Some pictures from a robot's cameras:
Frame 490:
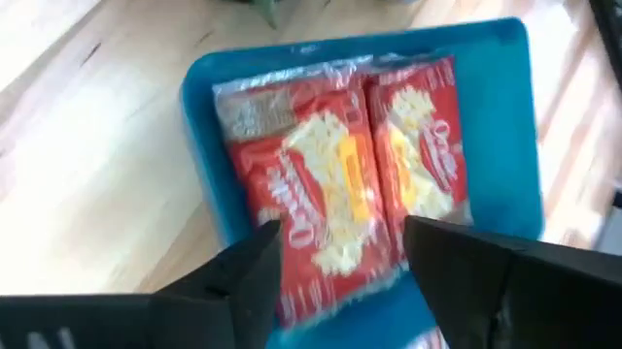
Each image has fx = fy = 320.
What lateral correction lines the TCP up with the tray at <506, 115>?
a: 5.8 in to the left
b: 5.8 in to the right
b

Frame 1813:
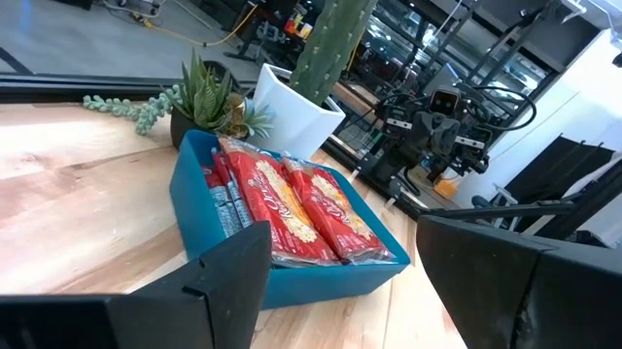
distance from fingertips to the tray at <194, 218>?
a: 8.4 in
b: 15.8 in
a

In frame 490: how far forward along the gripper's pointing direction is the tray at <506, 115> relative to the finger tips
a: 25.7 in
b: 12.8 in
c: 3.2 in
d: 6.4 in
d

